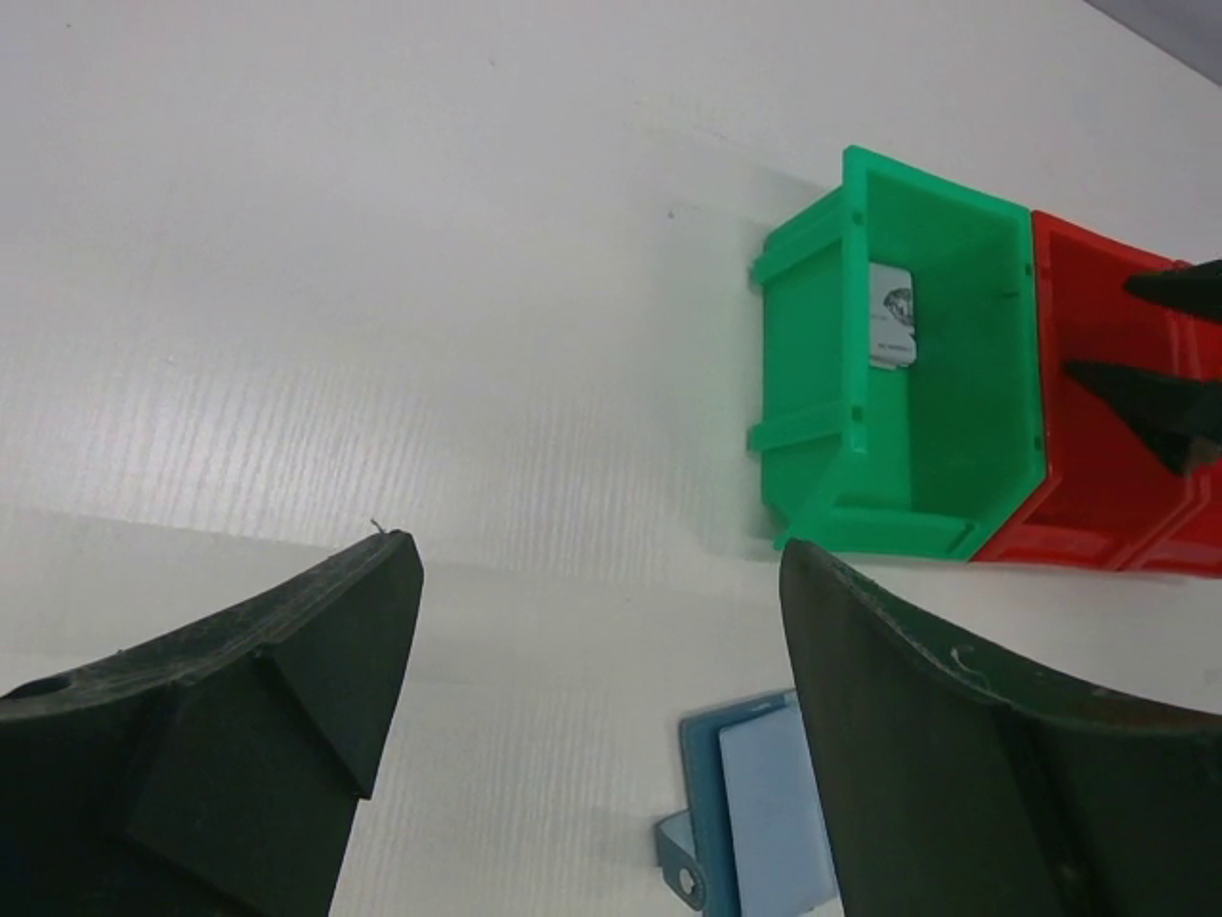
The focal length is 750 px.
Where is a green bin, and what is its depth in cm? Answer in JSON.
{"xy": [909, 459], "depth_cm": 42.1}
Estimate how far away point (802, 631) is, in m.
0.127
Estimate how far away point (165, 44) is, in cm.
29.3
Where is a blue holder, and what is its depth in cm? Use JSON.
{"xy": [745, 854], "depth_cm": 33.6}
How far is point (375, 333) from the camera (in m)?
0.311
